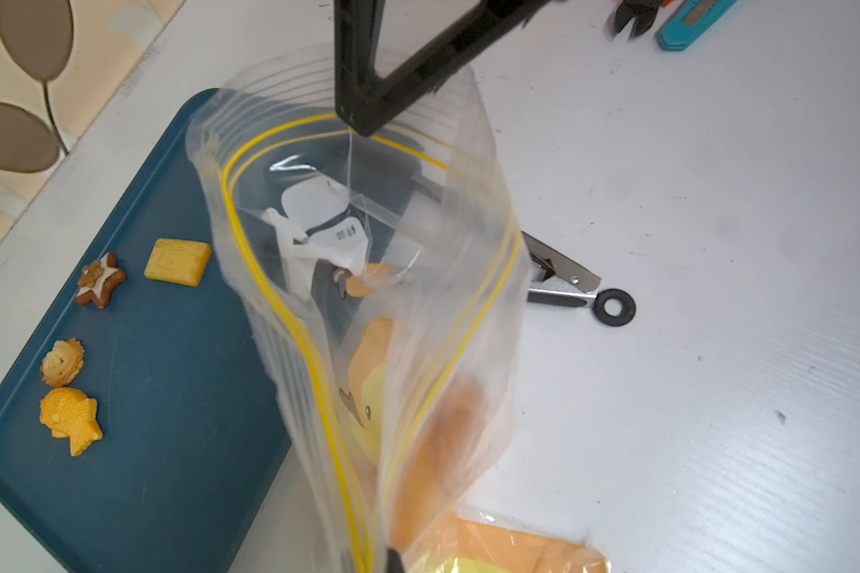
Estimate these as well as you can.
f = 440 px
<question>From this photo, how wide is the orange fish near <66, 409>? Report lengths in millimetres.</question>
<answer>41 millimetres</answer>
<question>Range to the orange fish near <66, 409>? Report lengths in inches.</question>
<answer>13.3 inches</answer>
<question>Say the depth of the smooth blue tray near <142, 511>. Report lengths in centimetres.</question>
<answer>31.1 centimetres</answer>
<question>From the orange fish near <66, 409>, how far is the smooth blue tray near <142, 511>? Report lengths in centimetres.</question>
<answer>9.9 centimetres</answer>
